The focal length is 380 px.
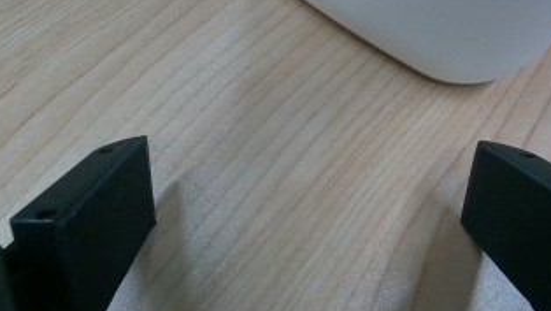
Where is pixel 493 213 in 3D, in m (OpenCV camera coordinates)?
(0.047, 0.012, 0.082)

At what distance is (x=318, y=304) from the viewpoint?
0.091m

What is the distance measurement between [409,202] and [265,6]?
3.22 inches

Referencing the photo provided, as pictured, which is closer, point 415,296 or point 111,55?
point 415,296

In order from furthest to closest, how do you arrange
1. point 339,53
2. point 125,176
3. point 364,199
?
point 339,53 → point 364,199 → point 125,176

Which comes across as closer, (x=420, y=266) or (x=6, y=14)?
(x=420, y=266)

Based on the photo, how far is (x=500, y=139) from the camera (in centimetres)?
11.2

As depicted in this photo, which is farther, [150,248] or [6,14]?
[6,14]

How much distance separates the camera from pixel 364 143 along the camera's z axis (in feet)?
0.362

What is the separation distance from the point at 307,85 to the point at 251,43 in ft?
0.080

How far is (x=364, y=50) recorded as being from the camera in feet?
0.410

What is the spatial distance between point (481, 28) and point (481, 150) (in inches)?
1.30

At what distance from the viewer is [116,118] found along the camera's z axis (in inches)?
4.40

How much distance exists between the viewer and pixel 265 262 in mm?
95

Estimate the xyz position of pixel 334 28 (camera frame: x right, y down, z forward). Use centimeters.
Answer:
(2.0, -4.3, 12.9)

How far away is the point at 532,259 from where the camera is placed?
7.3 cm

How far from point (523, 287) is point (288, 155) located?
2.42 inches

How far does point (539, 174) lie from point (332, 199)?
47 millimetres

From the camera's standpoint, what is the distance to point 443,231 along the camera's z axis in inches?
3.93

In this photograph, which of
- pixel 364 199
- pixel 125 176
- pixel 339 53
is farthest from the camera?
pixel 339 53

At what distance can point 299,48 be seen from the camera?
0.125m

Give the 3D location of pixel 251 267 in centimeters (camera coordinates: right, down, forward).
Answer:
(-0.6, 2.8, 9.5)

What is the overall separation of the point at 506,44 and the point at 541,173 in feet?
0.137
